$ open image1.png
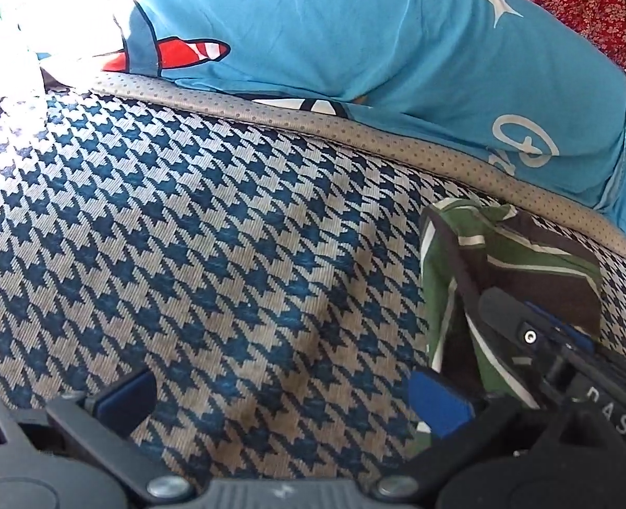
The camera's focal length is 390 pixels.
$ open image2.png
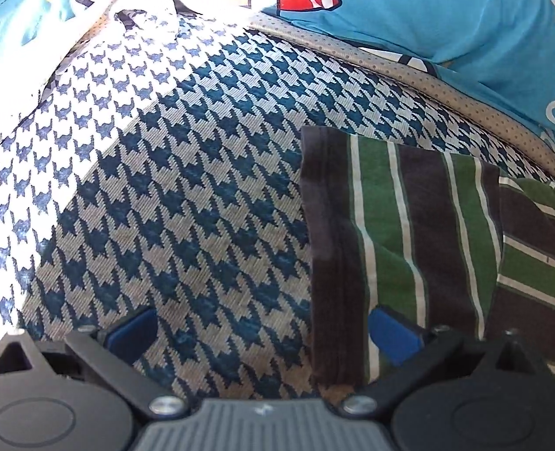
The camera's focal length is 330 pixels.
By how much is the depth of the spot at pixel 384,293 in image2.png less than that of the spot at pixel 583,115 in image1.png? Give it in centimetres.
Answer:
13.5 centimeters.
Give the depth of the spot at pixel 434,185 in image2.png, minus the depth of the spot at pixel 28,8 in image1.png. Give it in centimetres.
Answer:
-4.6 centimeters.
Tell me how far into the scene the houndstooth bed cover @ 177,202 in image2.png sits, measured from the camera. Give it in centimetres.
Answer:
18.7 centimeters.
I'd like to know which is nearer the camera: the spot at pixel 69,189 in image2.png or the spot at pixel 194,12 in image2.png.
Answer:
The spot at pixel 69,189 in image2.png.
